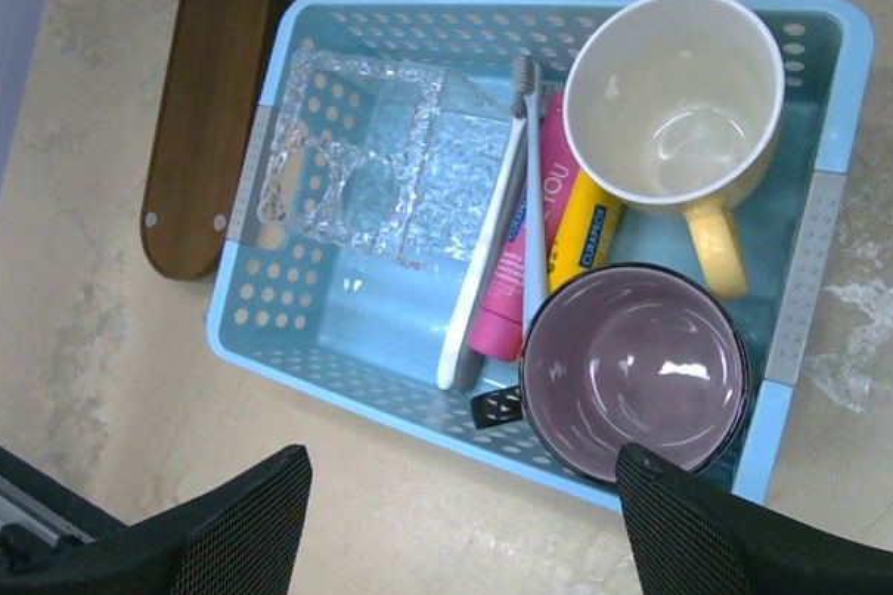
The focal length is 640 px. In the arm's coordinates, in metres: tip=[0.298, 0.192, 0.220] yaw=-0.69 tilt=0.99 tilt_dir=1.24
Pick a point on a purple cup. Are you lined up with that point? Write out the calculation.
Purple cup: pixel (633, 360)
Where the gripper would land, going straight down: (639, 422)
Error right in the picture ≈ 0.000 m
Error up in the picture ≈ 0.027 m
Picture right, in the arm's axes = (cos(yaw), sin(yaw)) = (cos(-0.69), sin(-0.69)) = (0.771, -0.637)
Picture up, in the arm's axes = (-sin(yaw), cos(yaw)) = (0.637, 0.771)
Move = error right · picture right + error up · picture up = 0.000 · (0.771, -0.637) + 0.027 · (0.637, 0.771) = (0.017, 0.021) m
New position = tip + move = (0.298, 0.192) + (0.017, 0.021) = (0.315, 0.213) m
Distance to move = √(0.017² + 0.021²) = 0.027 m
Lined up (within 0.02 m)? 0.027 ≥ 0.02, so no
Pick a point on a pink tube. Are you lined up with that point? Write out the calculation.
Pink tube: pixel (499, 324)
Where the gripper would land, going straight down: (639, 422)
Error right in the picture ≈ -0.073 m
Error up in the picture ≈ 0.050 m
Picture right, in the arm's axes = (cos(yaw), sin(yaw)) = (cos(-0.69), sin(-0.69)) = (0.771, -0.637)
Picture up, in the arm's axes = (-sin(yaw), cos(yaw)) = (0.637, 0.771)
Move = error right · picture right + error up · picture up = -0.073 · (0.771, -0.637) + 0.050 · (0.637, 0.771) = (-0.024, 0.085) m
New position = tip + move = (0.298, 0.192) + (-0.024, 0.085) = (0.274, 0.277) m
Distance to move = √((-0.024)² + 0.085²) = 0.088 m
Lined up (within 0.02 m)? 0.088 ≥ 0.02, so no
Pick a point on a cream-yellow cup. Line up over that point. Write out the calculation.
Cream-yellow cup: pixel (672, 105)
Where the gripper would land, going straight down: (639, 422)
Error right in the picture ≈ 0.022 m
Error up in the picture ≈ 0.154 m
Picture right, in the arm's axes = (cos(yaw), sin(yaw)) = (cos(-0.69), sin(-0.69)) = (0.771, -0.637)
Picture up, in the arm's axes = (-sin(yaw), cos(yaw)) = (0.637, 0.771)
Move = error right · picture right + error up · picture up = 0.022 · (0.771, -0.637) + 0.154 · (0.637, 0.771) = (0.115, 0.105) m
New position = tip + move = (0.298, 0.192) + (0.115, 0.105) = (0.413, 0.297) m
Distance to move = √(0.115² + 0.105²) = 0.156 m
Lined up to begin with (within 0.02 m)? 0.156 ≥ 0.02, so no
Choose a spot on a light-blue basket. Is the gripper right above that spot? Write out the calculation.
Light-blue basket: pixel (329, 319)
Where the gripper would land, going straight down: (639, 422)
Error right in the picture ≈ -0.211 m
Error up in the picture ≈ 0.063 m
Picture right, in the arm's axes = (cos(yaw), sin(yaw)) = (cos(-0.69), sin(-0.69)) = (0.771, -0.637)
Picture up, in the arm's axes = (-sin(yaw), cos(yaw)) = (0.637, 0.771)
Move = error right · picture right + error up · picture up = -0.211 · (0.771, -0.637) + 0.063 · (0.637, 0.771) = (-0.123, 0.183) m
New position = tip + move = (0.298, 0.192) + (-0.123, 0.183) = (0.175, 0.375) m
Distance to move = √((-0.123)² + 0.183²) = 0.220 m
Lined up (within 0.02 m)? 0.220 ≥ 0.02, so no
